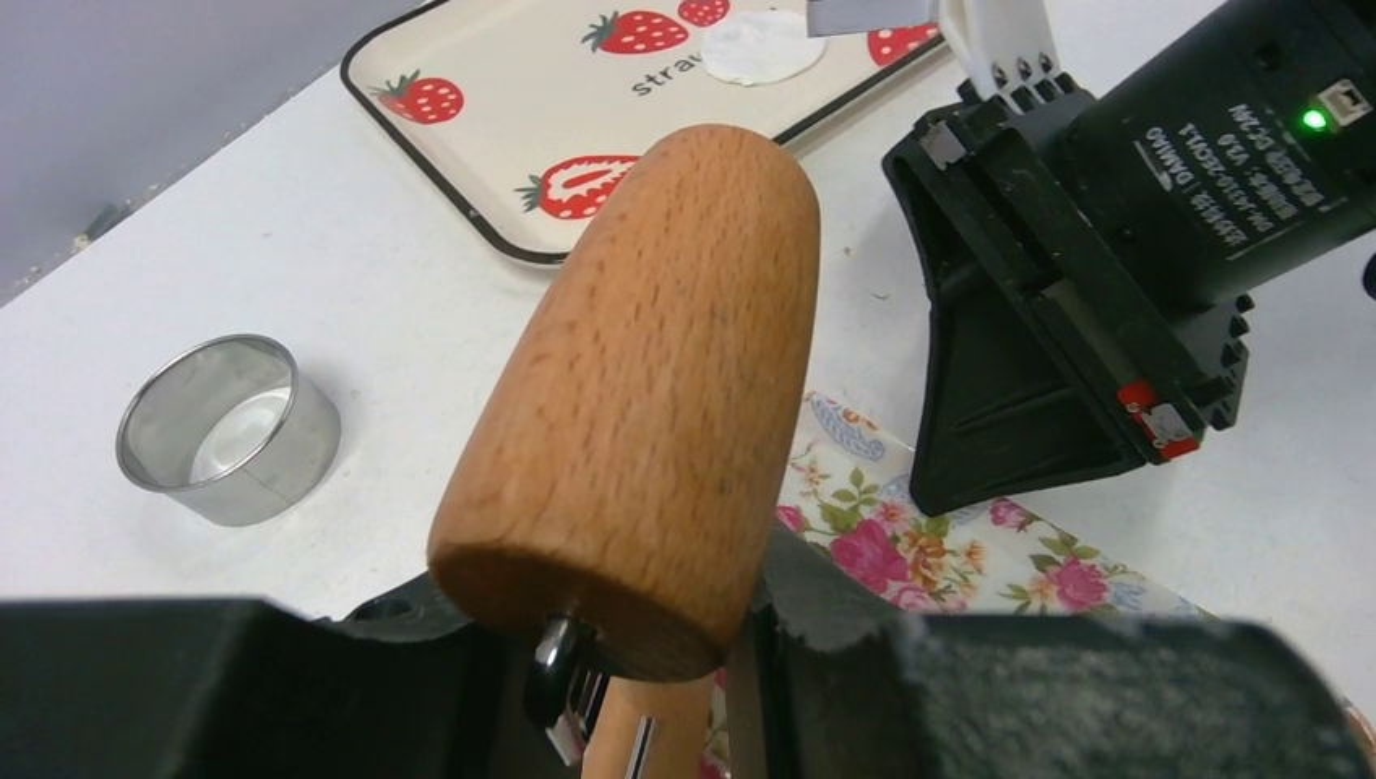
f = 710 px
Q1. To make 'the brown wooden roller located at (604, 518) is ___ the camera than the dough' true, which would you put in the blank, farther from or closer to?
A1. closer to

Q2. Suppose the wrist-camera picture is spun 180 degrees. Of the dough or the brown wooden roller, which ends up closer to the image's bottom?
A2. the dough

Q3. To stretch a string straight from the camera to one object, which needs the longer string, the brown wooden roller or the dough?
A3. the dough

